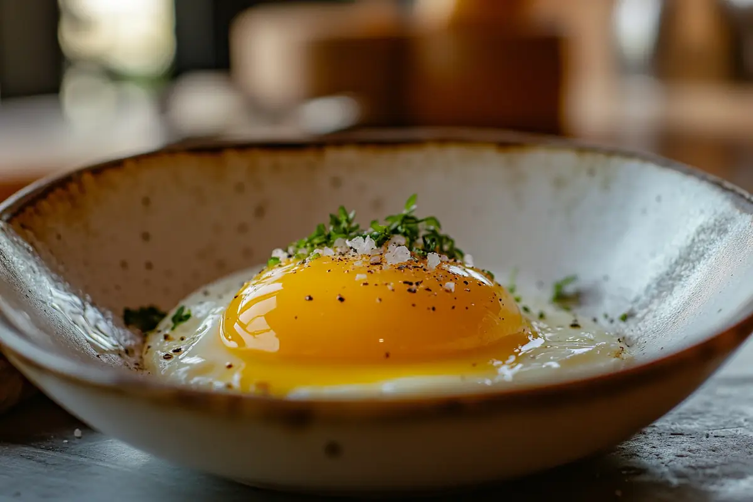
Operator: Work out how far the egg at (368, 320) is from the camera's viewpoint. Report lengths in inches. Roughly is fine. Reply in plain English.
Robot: From the viewpoint of this photo, the egg at (368, 320) is 7 inches away.
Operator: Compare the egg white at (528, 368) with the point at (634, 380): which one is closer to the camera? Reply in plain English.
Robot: Out of the egg white at (528, 368) and the point at (634, 380), closest to the camera is the point at (634, 380).
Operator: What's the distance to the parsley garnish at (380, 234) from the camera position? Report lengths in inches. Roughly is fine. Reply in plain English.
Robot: In this image, the depth of the parsley garnish at (380, 234) is roughly 8 inches.
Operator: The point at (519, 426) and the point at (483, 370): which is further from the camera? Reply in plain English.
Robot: Of the pair the point at (519, 426) and the point at (483, 370), the one farther out is the point at (483, 370).
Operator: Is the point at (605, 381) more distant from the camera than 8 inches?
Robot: Nope
